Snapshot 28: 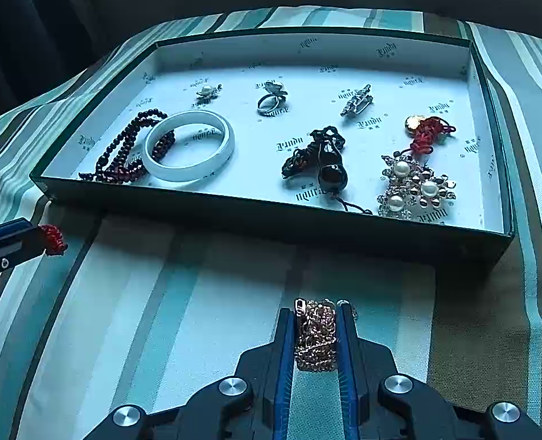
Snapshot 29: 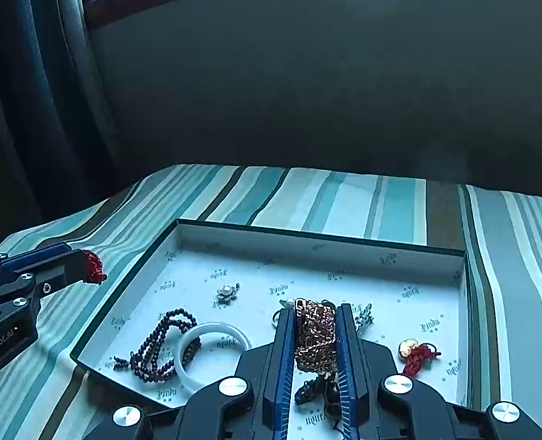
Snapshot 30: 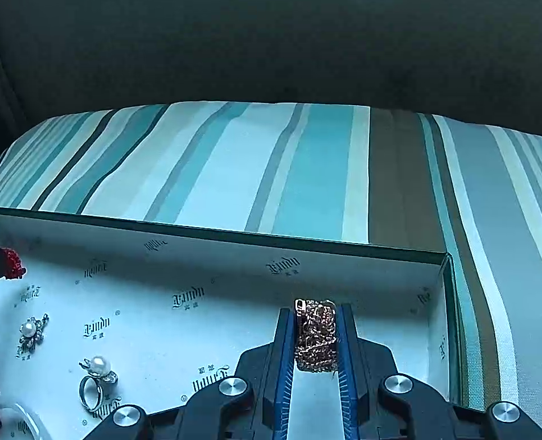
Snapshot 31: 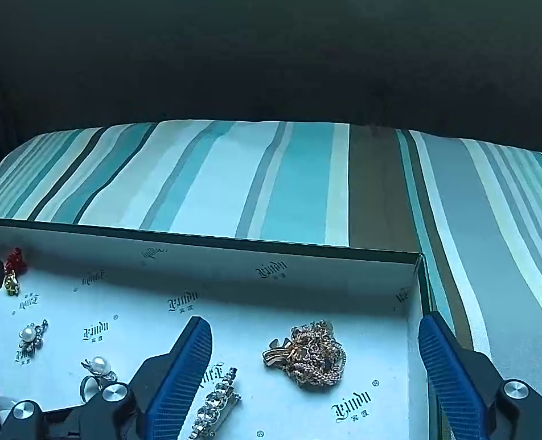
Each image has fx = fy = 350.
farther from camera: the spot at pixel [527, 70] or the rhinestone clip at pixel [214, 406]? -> The more distant is the spot at pixel [527, 70].
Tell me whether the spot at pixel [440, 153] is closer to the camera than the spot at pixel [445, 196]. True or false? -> false
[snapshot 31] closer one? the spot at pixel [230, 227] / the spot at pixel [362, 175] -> That would be the spot at pixel [230, 227].
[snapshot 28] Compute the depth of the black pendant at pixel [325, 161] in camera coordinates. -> Around 7.9 in.
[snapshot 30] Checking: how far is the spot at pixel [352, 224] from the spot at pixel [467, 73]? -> Around 17.3 in.
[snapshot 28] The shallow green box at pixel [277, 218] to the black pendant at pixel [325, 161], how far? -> That's roughly 2.0 in.
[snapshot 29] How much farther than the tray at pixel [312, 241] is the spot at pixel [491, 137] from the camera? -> 10.2 in more distance.
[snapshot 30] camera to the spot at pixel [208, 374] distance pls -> It's 6.1 in away.
